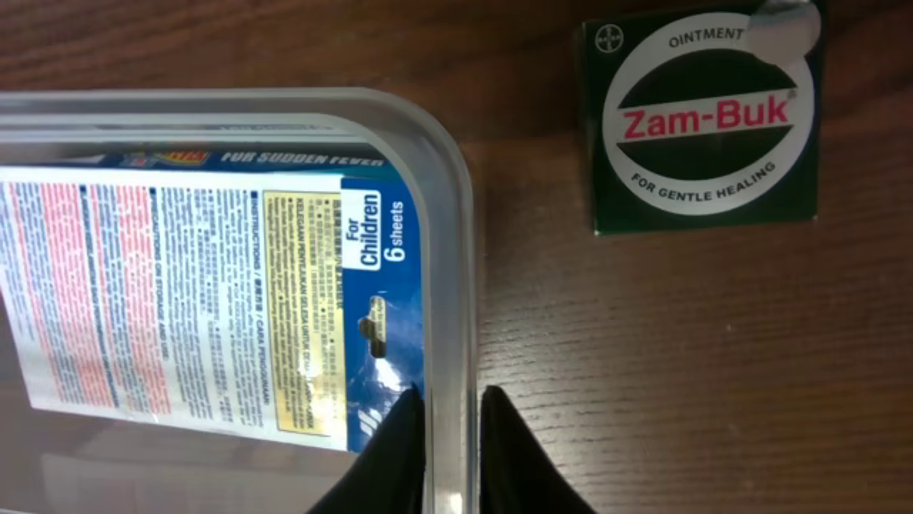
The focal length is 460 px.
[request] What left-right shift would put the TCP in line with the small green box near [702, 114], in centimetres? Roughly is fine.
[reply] right by 7
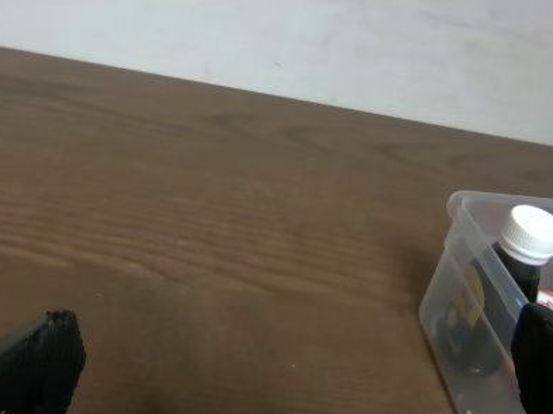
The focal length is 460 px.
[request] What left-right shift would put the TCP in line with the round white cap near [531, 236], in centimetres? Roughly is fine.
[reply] right by 13
